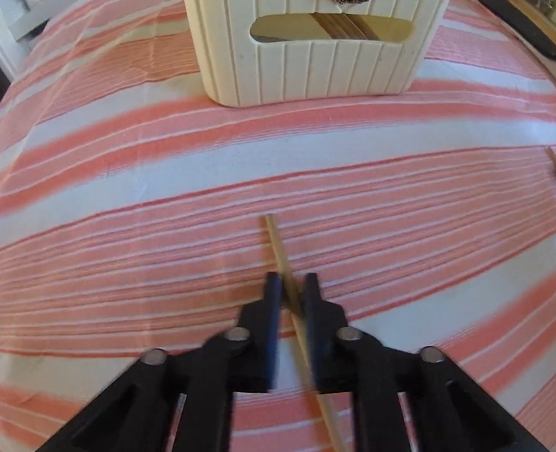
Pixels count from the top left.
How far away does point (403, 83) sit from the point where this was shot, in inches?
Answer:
~6.3 in
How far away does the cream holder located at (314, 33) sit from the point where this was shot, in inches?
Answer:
~4.6 in
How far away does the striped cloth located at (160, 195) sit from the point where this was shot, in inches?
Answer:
~5.6 in
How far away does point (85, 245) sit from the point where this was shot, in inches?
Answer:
~5.2 in
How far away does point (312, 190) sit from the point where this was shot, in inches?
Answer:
~5.6 in
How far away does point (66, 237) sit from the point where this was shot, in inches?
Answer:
~5.2 in
